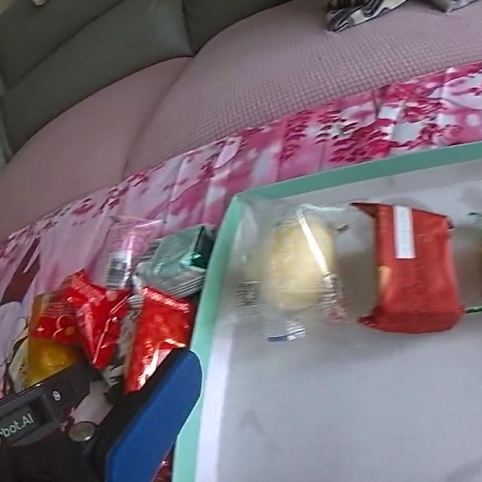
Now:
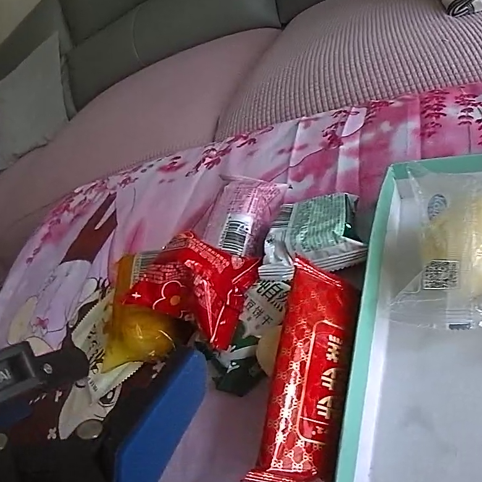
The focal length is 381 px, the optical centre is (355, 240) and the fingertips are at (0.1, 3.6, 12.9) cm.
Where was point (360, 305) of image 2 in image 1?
[195, 325]
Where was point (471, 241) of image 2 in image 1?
[271, 263]
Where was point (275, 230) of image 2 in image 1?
[141, 264]
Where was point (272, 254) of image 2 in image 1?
[140, 285]
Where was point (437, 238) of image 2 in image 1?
[249, 262]
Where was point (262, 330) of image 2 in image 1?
[131, 351]
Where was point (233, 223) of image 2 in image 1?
[114, 260]
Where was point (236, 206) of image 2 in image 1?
[117, 244]
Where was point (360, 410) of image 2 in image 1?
[198, 415]
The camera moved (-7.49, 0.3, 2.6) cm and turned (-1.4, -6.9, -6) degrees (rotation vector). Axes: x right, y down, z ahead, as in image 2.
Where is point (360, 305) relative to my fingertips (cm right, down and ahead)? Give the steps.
Match in image 1: (195, 325)
Lens distortion: too large to triangulate
Estimated depth ~ 18.9 cm
Right of the camera = (x - centre x) * depth / focal length = (360 - 355) * 18.9 / 381 = 0.2 cm
Down from the camera = (y - centre y) * depth / focal length = (305 - 240) * 18.9 / 381 = 3.2 cm
From the fingertips = (right, down, depth) - fingertips = (0.2, 3.2, 18.9) - (0.1, 3.6, 12.9) = (0.1, -0.4, 6.0) cm
Is that point where the fingertips would close? no
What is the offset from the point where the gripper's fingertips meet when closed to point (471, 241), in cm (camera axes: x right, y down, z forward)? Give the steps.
Match in image 1: (271, 263)
Lens distortion: small
Without the rotation = (271, 263) rotated by (1.4, 6.9, 6) degrees = (317, 247)
Disparity in x = 317 - 471 = -154 px
Pixels from centre = 317 - 355 = -38 px
Depth = (focal length * move right - pixels from centre * move ahead) / disparity = (381 * (-7.49) - (-38) * 2.6) / (-154) = (-2853.69 - (-98.8)) / (-154) = -2754.89 / (-154) = 17.9 cm
Right of the camera ~ 5.6 cm
Down from the camera ~ 0.1 cm
From the fingertips = (right, down, depth) - fingertips = (5.6, 0.1, 17.9) - (0.1, 3.6, 12.9) = (5.5, -3.5, 5.0) cm
Is that point where the fingertips would close? no
